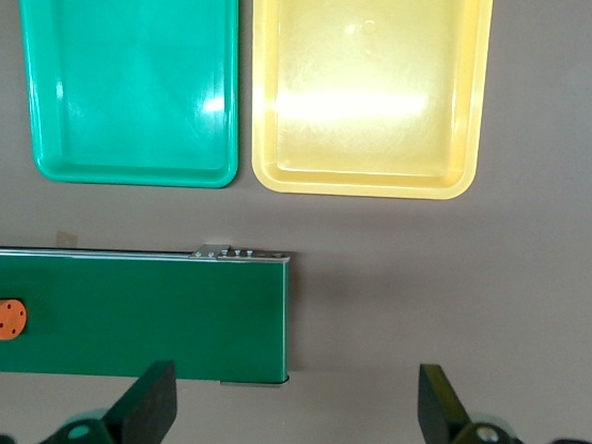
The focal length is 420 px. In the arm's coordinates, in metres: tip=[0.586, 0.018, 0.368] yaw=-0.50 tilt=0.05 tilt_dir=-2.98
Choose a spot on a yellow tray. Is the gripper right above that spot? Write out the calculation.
Yellow tray: pixel (370, 56)
Where the gripper would land: (328, 227)
Error right in the image ≈ 0.051 m
Error up in the image ≈ 0.208 m
Image right, in the arm's axes = (cos(yaw), sin(yaw)) = (cos(-0.50), sin(-0.50)) = (0.878, -0.479)
Image up, in the arm's axes = (-sin(yaw), cos(yaw)) = (0.479, 0.878)
Move = error right * image right + error up * image up = 0.051 * (0.878, -0.479) + 0.208 * (0.479, 0.878) = (0.144, 0.158) m
Goal = tip + move = (0.586, 0.018) + (0.144, 0.158) = (0.730, 0.176) m
Distance to move = sqrt(0.144^2 + 0.158^2) = 0.214 m
Lined up (within 0.02 m)? 0.214 >= 0.02, so no
